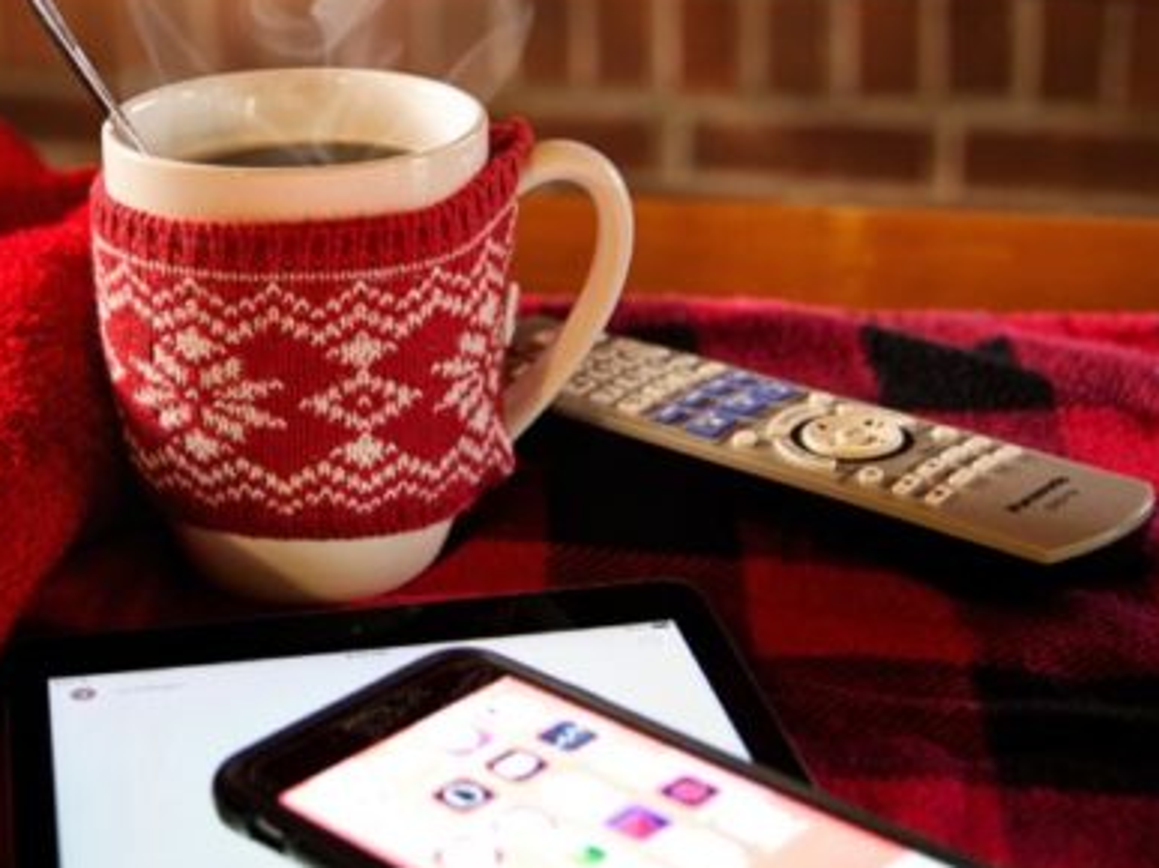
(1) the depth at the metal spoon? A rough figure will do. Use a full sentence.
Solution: Seen from the camera, the metal spoon lies at a depth of 98 centimeters.
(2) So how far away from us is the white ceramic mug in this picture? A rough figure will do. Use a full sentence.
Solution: In this image, the depth of the white ceramic mug is roughly 92 centimeters.
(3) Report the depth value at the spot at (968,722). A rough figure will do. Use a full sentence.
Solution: Looking through the camera, the spot at (968,722) is about 89 centimeters away.
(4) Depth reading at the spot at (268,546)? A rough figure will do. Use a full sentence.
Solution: The spot at (268,546) sits 95 centimeters from the camera.
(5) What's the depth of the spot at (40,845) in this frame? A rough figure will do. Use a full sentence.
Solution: The z-distance from the camera to the spot at (40,845) is 85 centimeters.
